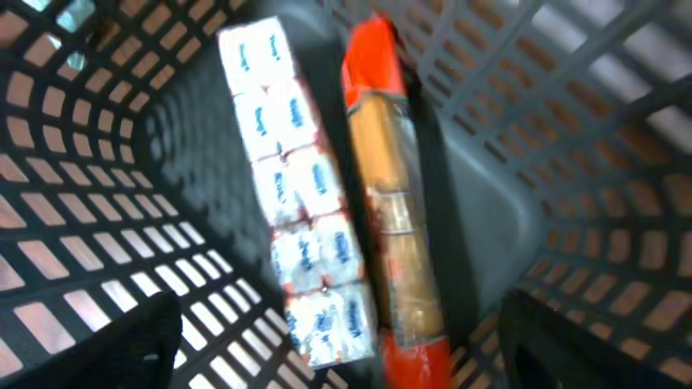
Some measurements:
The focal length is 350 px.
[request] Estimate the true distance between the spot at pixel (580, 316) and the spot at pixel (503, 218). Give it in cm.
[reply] 11 cm
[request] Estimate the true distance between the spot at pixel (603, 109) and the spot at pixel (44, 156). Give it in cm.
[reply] 35 cm
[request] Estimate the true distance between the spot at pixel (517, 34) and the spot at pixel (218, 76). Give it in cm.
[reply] 27 cm
